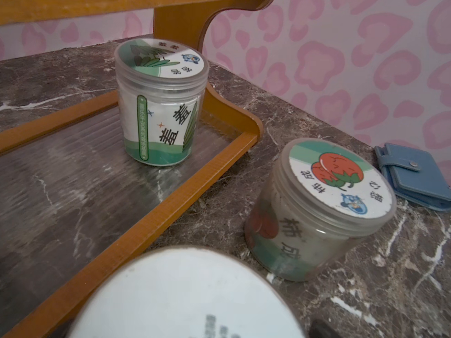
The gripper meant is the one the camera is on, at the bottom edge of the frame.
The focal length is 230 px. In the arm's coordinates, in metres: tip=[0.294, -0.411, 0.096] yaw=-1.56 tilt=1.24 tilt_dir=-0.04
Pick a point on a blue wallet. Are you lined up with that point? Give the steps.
Blue wallet: at (414, 180)
Spot straight below the gripper: (193, 330)
Error right in the picture ≈ 0.309 m
Error up in the picture ≈ 0.203 m
Picture right, in the arm's axes = (cos(yaw), sin(yaw)) = (cos(-1.56), sin(-1.56)) = (0.011, -1.000)
Picture up, in the arm's axes = (-sin(yaw), cos(yaw)) = (1.000, 0.011)
Move = error right * picture right + error up * picture up = 0.309 * (0.011, -1.000) + 0.203 * (1.000, 0.011) = (0.206, -0.307) m
Goal = tip + move = (0.294, -0.411) + (0.206, -0.307) = (0.500, -0.718) m
Distance to move = sqrt(0.206^2 + (-0.307)^2) = 0.370 m
Lined up (within 0.02 m)? 0.370 >= 0.02, so no
